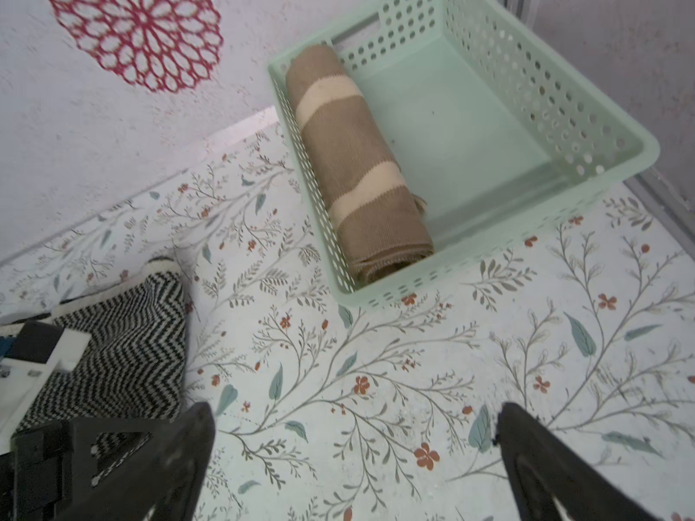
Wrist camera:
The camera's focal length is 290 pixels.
The z-distance from the camera to the surface at (388,209) is 10.0 inches.
Relative to the surface at (535,248), the surface at (58,45) is further back by 3.3 inches.
Comparing the surface at (201,434) and the surface at (620,352), the smaller distance from the camera belongs to the surface at (201,434).
The photo places the surface at (266,271) at a depth of 14.3 inches.
The Euclidean distance from the surface at (535,248) to the surface at (620,352) measures 3.9 inches.
The surface at (587,16) lies at roughly 12.7 inches from the camera.
The Euclidean distance from the surface at (266,271) to the surface at (587,16) measures 18.5 inches.
